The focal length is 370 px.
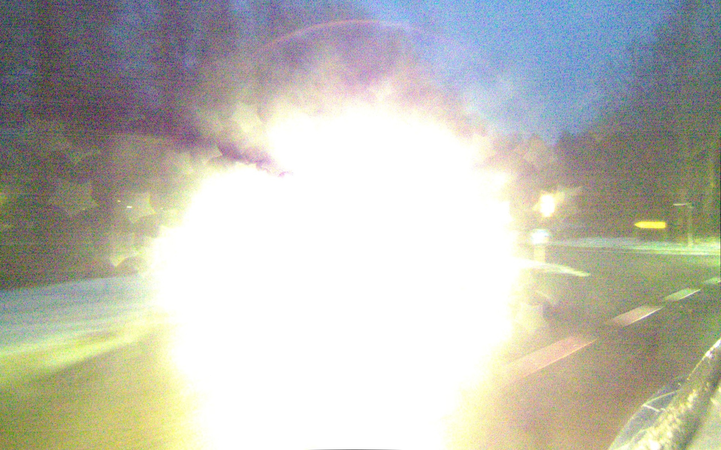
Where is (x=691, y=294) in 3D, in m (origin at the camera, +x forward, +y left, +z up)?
(7.54, -6.79, -1.44)

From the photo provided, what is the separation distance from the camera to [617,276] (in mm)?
10120

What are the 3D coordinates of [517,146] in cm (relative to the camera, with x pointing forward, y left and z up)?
(5942, -2575, 1134)

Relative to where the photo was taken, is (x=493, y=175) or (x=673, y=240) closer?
(x=673, y=240)

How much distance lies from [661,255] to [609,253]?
1969mm

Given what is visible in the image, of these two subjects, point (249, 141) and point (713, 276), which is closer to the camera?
point (713, 276)

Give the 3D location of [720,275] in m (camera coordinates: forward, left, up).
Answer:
(10.22, -9.99, -1.44)

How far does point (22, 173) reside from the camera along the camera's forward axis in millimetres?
11220

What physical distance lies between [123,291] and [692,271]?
1496cm

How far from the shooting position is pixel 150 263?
45.9 ft

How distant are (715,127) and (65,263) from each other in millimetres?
32876

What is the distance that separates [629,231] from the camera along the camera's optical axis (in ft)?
92.3

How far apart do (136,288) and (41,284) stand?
285cm

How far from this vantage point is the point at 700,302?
694 cm

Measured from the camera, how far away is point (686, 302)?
6.87 m

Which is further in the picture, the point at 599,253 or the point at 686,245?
the point at 686,245

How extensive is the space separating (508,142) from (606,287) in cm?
6477

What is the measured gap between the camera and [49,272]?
10.9 metres

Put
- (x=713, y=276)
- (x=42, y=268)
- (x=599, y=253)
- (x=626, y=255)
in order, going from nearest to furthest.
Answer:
(x=713, y=276), (x=42, y=268), (x=626, y=255), (x=599, y=253)

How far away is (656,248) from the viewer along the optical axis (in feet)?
66.4

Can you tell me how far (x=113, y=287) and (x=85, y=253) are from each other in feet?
24.9

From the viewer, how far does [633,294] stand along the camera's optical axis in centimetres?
754

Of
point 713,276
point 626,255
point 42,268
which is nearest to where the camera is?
point 713,276
